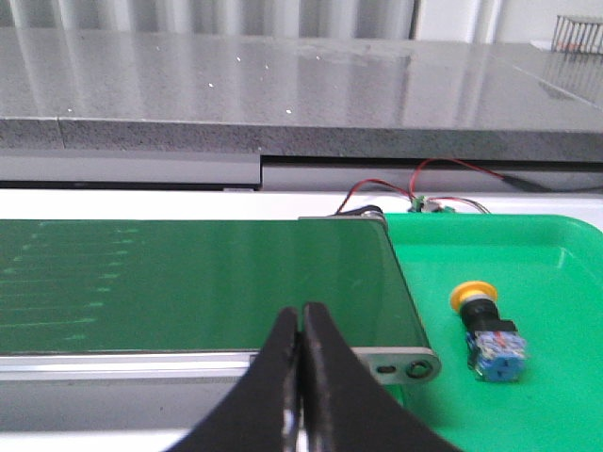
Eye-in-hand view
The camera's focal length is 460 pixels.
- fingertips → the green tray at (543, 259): 0.43 m
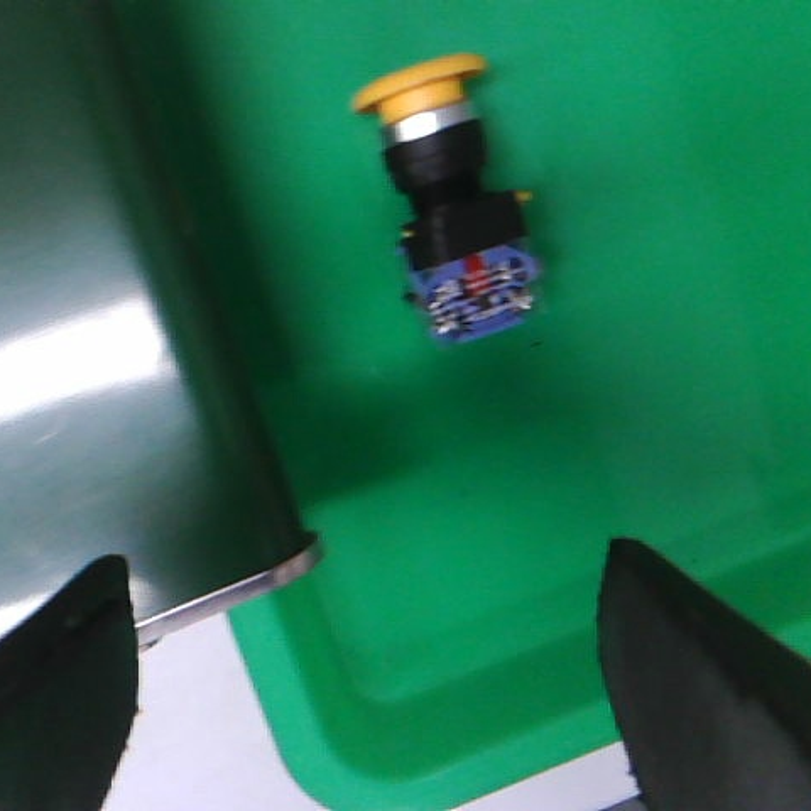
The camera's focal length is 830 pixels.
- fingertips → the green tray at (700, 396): 0.19 m
